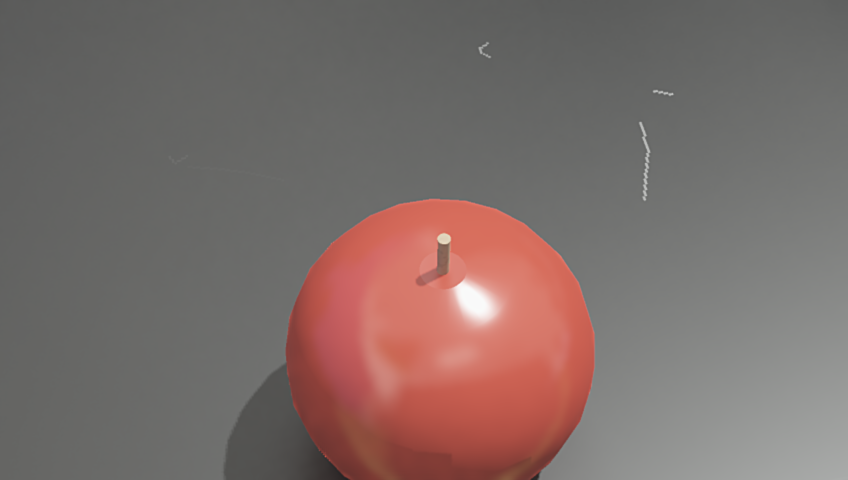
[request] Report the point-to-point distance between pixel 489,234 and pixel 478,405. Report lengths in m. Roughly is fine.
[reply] 0.04 m.
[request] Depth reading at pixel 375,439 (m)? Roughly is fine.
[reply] 0.34 m.
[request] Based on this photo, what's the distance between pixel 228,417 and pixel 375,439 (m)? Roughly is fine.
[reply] 0.06 m.
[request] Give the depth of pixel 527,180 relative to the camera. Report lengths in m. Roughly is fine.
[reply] 0.43 m.
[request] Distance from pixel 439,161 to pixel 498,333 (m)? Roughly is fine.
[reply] 0.10 m.
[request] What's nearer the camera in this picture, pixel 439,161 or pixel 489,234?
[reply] Pixel 489,234.
